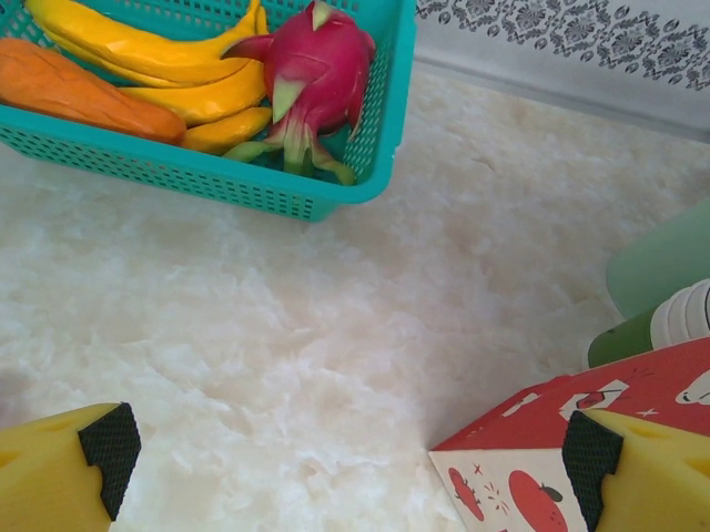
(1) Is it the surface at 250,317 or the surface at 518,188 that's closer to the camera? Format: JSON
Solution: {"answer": "surface at 250,317"}
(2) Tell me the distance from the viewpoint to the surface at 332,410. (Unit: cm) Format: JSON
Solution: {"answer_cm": 35}
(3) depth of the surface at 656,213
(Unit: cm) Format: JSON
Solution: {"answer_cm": 49}
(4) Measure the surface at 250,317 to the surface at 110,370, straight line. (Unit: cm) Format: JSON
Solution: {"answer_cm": 11}
